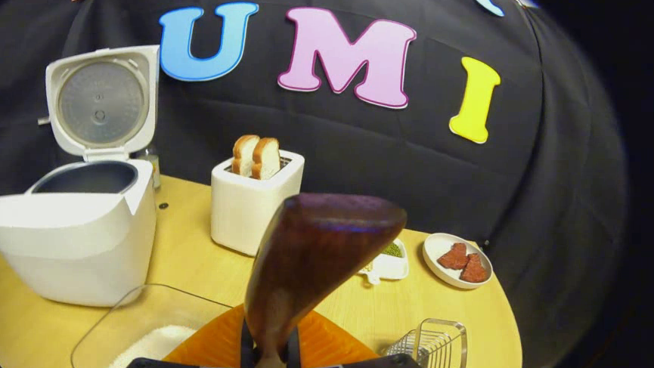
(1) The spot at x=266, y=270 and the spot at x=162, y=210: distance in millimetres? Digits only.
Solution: 540
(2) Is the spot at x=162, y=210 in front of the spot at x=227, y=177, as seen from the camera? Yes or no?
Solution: No
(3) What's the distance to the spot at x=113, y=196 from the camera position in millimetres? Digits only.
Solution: 183
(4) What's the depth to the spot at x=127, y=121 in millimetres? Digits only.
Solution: 313
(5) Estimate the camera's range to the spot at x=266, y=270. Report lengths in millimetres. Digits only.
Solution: 63
